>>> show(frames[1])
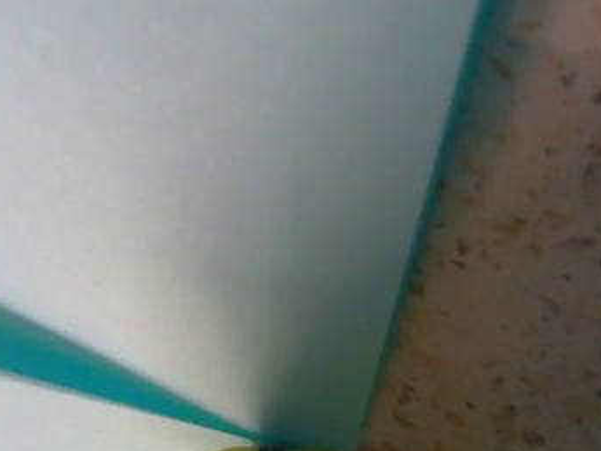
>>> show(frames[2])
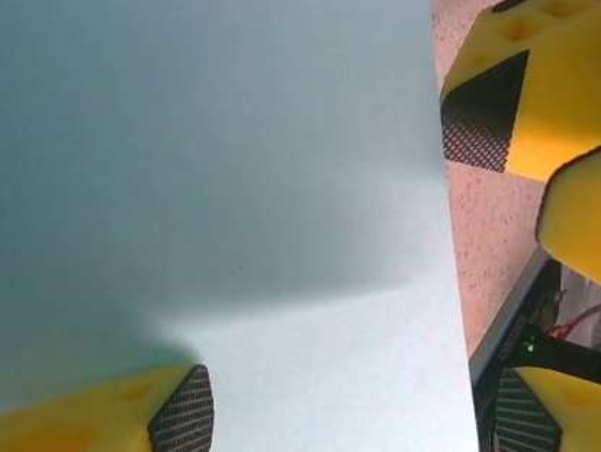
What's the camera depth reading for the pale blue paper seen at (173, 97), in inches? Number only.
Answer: 3
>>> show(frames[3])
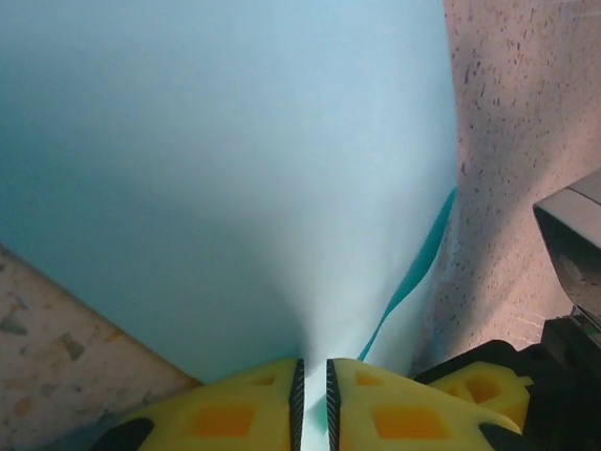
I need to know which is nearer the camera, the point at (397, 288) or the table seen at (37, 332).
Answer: table seen at (37, 332)
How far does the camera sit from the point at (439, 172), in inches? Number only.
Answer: 5
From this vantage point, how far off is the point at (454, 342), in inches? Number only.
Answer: 7
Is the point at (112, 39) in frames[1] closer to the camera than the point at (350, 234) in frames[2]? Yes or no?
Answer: Yes.
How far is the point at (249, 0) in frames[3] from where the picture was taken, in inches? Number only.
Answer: 3
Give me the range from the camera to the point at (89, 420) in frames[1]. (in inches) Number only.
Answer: 4
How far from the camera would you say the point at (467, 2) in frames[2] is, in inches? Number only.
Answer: 10
